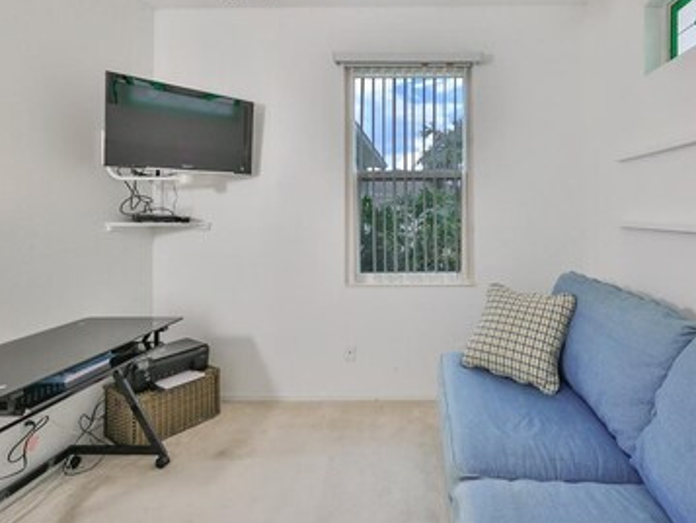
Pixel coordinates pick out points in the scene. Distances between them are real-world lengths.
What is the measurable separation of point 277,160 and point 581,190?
2077 mm

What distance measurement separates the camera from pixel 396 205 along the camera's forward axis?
2973 mm

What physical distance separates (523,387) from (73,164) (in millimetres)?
2597

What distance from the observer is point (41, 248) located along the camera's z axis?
2.44 m

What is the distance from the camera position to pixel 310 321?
305 cm

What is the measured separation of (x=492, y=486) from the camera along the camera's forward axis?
1344 mm

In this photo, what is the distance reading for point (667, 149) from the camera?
1639mm

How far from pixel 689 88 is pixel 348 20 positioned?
211 cm

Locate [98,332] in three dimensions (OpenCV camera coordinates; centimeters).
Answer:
(-116, 31, 238)

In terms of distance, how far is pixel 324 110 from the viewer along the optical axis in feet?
9.42

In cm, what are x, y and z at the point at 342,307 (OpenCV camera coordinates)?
(0, 29, 301)

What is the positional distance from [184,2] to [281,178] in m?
1.32

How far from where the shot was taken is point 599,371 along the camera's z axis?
1603mm

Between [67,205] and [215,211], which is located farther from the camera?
[215,211]

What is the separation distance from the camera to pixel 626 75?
200 cm

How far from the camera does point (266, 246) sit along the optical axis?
3.06 m

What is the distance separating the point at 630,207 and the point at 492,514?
5.52ft

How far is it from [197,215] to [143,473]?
149 cm

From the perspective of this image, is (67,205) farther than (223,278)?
No

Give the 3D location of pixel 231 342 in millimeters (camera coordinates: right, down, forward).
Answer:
(-730, 507, 3148)

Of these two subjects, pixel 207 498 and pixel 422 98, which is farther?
pixel 422 98
